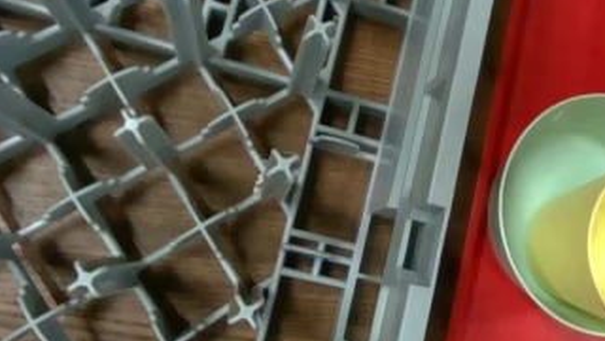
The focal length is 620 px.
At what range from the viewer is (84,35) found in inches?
11.80

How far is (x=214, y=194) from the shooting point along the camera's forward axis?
0.311 meters

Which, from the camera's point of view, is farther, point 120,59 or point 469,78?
point 120,59

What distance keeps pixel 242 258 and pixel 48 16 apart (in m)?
0.140

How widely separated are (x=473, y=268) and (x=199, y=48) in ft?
0.562

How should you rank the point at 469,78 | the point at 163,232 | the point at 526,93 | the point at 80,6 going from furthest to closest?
1. the point at 526,93
2. the point at 163,232
3. the point at 80,6
4. the point at 469,78

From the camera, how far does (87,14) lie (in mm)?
289

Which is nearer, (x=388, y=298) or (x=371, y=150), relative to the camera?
(x=388, y=298)

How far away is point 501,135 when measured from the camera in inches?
12.78

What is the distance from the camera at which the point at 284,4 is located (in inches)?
11.76

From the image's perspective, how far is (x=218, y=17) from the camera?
0.310 metres

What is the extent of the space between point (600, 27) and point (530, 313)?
0.573ft

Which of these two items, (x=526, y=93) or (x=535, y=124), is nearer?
(x=535, y=124)

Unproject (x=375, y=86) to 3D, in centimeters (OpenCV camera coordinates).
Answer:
(3.9, -4.5, 32.5)

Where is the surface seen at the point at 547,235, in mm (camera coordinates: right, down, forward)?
(119, 32, 285)

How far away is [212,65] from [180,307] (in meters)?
0.115

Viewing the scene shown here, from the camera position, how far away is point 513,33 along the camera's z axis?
0.328 metres

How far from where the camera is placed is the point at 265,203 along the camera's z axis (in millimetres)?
310

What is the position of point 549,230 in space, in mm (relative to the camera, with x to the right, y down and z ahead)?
(120, 29, 284)

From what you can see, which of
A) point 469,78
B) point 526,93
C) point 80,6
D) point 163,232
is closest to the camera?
point 469,78

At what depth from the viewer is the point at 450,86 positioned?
0.228 metres

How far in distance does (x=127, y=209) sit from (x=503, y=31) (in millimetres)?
217

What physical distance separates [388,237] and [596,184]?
0.342ft
